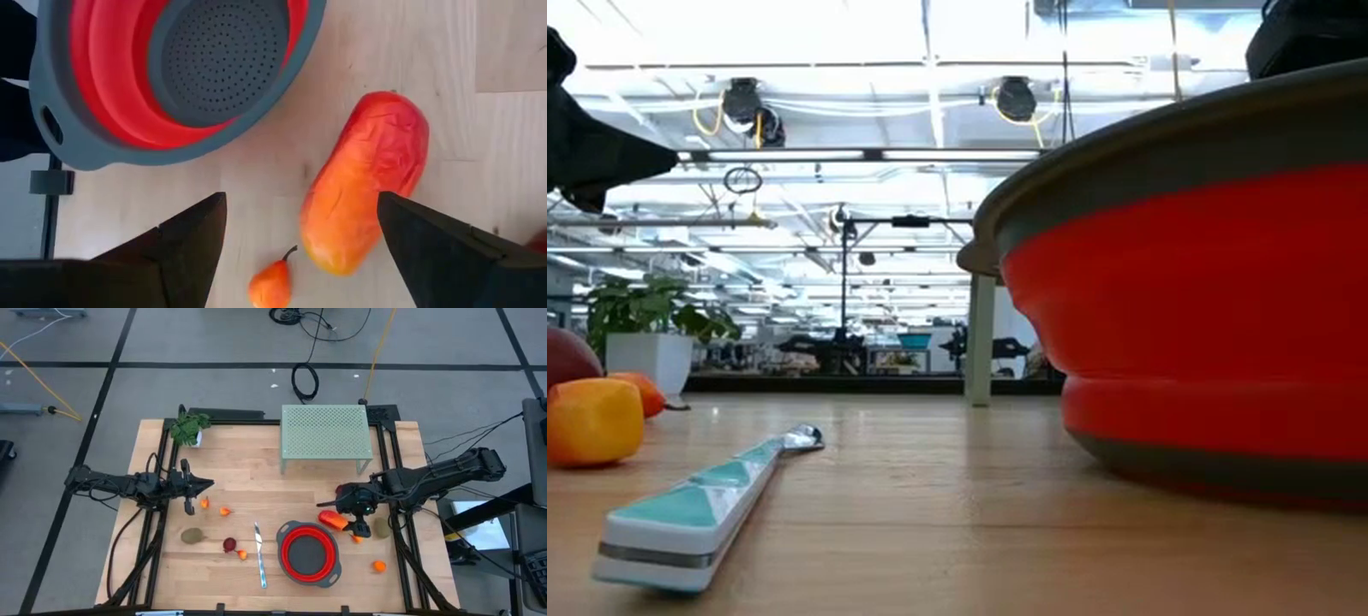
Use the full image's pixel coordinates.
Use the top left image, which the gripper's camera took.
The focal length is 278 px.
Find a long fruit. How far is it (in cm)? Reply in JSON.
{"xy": [366, 185], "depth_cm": 15.6}
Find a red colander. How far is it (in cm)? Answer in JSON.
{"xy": [170, 69], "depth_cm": 24.7}
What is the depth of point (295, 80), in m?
0.227
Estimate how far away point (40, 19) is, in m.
0.190
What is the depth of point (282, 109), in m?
0.228
